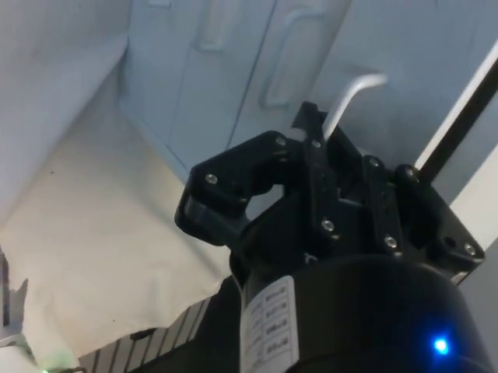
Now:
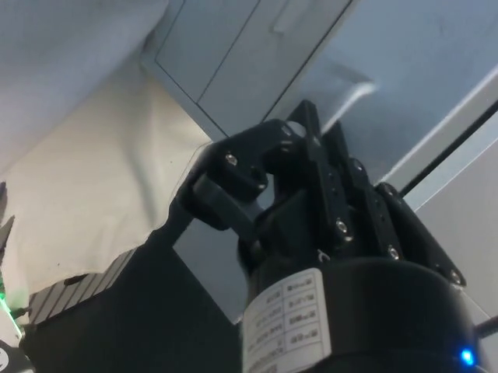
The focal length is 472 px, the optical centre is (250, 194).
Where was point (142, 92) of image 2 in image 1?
[136, 139]
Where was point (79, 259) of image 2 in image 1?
[136, 314]
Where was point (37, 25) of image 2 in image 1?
out of view
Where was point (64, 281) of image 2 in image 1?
[130, 336]
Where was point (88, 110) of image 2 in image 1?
[75, 166]
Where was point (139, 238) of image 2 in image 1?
[207, 288]
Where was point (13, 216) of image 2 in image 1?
[26, 279]
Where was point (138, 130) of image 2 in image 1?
[150, 180]
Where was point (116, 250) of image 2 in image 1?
[180, 303]
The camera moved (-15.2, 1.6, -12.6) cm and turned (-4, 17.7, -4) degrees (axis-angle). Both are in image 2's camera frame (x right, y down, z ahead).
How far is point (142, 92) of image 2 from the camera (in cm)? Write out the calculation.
Same point in image 1: (136, 139)
Lens distortion: small
With the camera's turn undone = (136, 139) rotated by (4, -17.7, 4) degrees = (-33, 80)
Disparity in x = -33 - 142 = -175 px
Pixels from centre = -33 - 250 = -283 px
Depth = (focal length * move right - pixels from centre * move ahead) / disparity = (472 * (-15.2) - (-283) * (-12.6)) / (-175) = (-7174.4 - 3565.8) / (-175) = -10740.2 / (-175) = 61.4 cm
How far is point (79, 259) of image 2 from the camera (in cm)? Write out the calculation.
Same point in image 1: (136, 314)
Lens distortion: small
With the camera's turn undone = (136, 314) rotated by (4, -17.7, 4) degrees = (-42, 279)
Disparity in x = -42 - 79 = -121 px
Pixels from centre = -42 - 250 = -292 px
Depth = (focal length * move right - pixels from centre * move ahead) / disparity = (472 * (-15.2) - (-292) * (-12.6)) / (-121) = (-7174.4 - 3679.2) / (-121) = -10853.6 / (-121) = 89.7 cm
